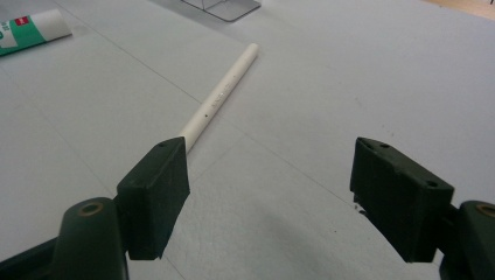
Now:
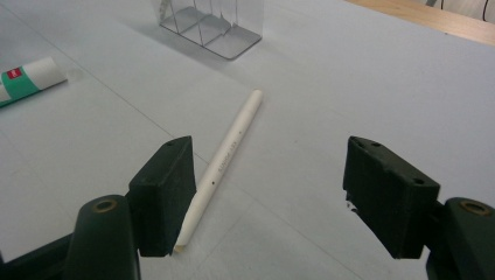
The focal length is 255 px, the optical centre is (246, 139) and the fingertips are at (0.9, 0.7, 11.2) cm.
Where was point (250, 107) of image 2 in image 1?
[246, 57]
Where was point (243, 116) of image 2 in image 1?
[239, 63]
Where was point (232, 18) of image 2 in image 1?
out of view
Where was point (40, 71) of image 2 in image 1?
[47, 22]
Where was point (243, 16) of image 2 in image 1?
out of view
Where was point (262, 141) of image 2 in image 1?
[255, 87]
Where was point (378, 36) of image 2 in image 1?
[374, 7]
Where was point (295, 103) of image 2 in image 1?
[290, 57]
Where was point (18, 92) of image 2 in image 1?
[24, 40]
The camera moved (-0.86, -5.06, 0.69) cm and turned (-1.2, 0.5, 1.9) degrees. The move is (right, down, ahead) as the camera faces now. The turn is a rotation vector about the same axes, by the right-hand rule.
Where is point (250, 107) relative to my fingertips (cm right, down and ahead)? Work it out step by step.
Same point in image 1: (246, 57)
Lens distortion: small
Corrected for the turn = (246, 57) rotated by (1.2, -0.5, -1.9) degrees = (241, 51)
Parallax in y = 51 - 107 = -56 px
Pixels from centre = 51 - 139 = -88 px
Depth = (focal length × move down - pixels from centre × move ahead) / parallax = (255 × (-5.06) - (-88) × 0.69) / (-56) = (-1290.3 - (-60.72)) / (-56) = -1229.58 / (-56) = 22.0 cm
Right of the camera = (x - centre x) × depth / focal length = (250 - 246) × 22.0 / 255 = 0.3 cm
Down from the camera = (y - centre y) × depth / focal length = (107 - 139) × 22.0 / 255 = -2.8 cm
From the fingertips = (right, down, depth) - fingertips = (0.3, -2.8, 22.0) - (0.9, 0.7, 11.2) = (-0.6, -3.5, 10.8) cm
Between the fingers? no
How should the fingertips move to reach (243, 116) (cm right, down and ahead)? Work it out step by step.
Same point in image 1: (239, 63)
Lens distortion: small
Corrected for the turn = (239, 63) rotated by (1.2, -0.5, -1.9) degrees = (234, 57)
Parallax in y = 57 - 116 = -59 px
Pixels from centre = 57 - 139 = -82 px
Depth = (focal length × move down - pixels from centre × move ahead) / parallax = (255 × (-5.06) - (-82) × 0.69) / (-59) = (-1290.3 - (-56.58)) / (-59) = -1233.72 / (-59) = 20.9 cm
Right of the camera = (x - centre x) × depth / focal length = (243 - 246) × 20.9 / 255 = -0.2 cm
Down from the camera = (y - centre y) × depth / focal length = (116 - 139) × 20.9 / 255 = -1.9 cm
From the fingertips = (right, down, depth) - fingertips = (-0.2, -1.9, 20.9) - (0.9, 0.7, 11.2) = (-1.1, -2.6, 9.7) cm
Between the fingers? no
